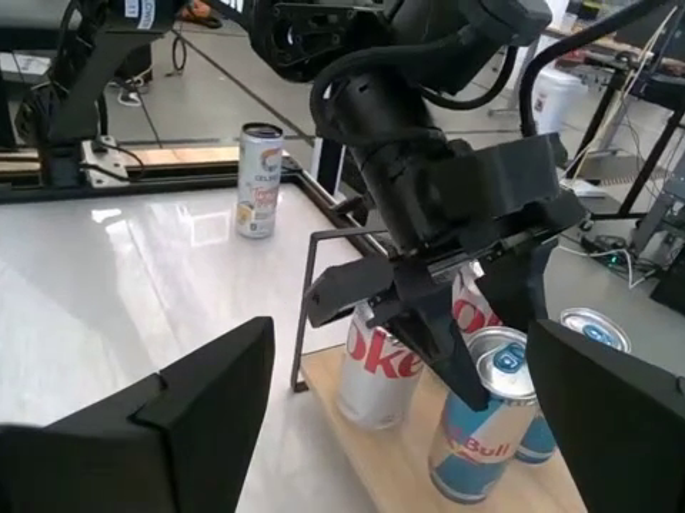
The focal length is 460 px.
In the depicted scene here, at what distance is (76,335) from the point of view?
490 mm

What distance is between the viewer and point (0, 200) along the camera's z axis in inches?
25.90

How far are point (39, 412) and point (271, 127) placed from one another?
43.9 centimetres

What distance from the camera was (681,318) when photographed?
2.656m

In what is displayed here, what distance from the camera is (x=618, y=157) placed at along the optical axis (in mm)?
3914

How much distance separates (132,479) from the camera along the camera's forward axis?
0.053 meters

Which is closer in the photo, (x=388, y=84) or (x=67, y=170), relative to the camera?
(x=388, y=84)

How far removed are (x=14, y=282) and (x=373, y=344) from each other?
17.56 inches

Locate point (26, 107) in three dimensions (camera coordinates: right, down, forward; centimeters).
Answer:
(-44.4, -21.0, 66.2)

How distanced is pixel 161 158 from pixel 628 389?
886mm

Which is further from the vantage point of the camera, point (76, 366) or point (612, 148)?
point (612, 148)

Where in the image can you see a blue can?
(598,335)

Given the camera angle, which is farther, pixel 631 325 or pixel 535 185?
pixel 631 325

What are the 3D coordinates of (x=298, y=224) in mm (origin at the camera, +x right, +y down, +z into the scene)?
(-71, -53, 772)

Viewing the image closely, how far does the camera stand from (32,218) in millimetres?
648

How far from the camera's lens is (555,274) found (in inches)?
109.97

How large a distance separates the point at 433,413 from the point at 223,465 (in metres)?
0.357

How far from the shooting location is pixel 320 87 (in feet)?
0.957
